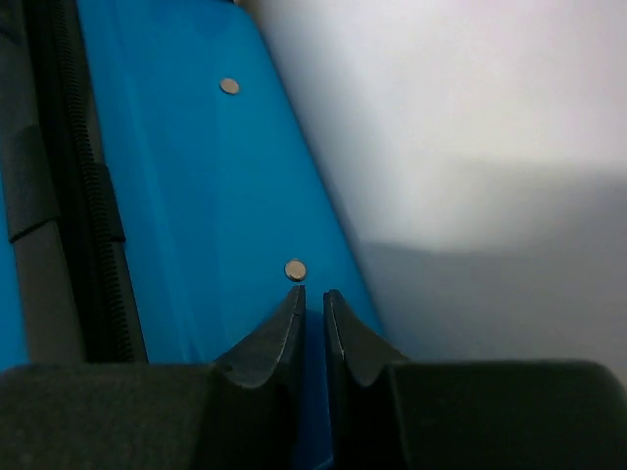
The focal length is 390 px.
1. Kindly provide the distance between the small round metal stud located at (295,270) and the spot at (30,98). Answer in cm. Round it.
11cm
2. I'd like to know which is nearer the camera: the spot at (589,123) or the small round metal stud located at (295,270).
The spot at (589,123)
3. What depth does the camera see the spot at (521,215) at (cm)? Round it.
11cm
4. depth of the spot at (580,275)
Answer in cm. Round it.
10cm
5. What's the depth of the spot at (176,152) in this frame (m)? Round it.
0.15m
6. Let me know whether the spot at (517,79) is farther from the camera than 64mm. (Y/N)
Y
